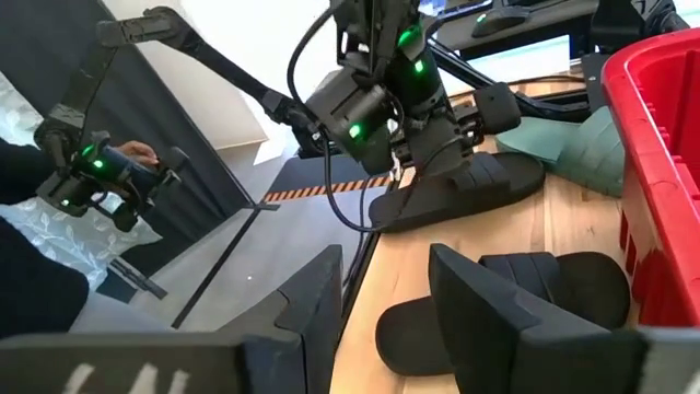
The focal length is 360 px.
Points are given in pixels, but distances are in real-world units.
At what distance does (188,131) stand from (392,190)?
1.941m

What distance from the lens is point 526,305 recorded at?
0.221 feet

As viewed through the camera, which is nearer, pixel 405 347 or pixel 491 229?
pixel 405 347

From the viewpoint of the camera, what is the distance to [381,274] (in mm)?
513

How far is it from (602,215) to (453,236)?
0.186 metres

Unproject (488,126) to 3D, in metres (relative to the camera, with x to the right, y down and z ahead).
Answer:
(0.134, -0.073, 0.358)

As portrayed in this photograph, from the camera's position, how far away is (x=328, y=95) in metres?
0.297

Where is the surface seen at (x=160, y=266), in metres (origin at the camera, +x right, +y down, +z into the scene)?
(-1.294, 0.450, 2.339)

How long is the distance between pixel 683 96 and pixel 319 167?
245.0 cm

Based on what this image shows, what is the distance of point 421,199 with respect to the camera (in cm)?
54.0

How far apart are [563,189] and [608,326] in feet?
0.742

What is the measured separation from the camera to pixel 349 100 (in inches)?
11.65

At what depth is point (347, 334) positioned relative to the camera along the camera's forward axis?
0.457 meters

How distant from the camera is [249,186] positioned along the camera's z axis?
9.460 feet

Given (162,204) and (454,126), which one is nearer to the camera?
(454,126)

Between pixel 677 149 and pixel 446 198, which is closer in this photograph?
pixel 677 149

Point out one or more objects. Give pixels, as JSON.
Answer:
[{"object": "controller", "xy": [104, 174]}]

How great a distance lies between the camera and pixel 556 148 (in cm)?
52.0
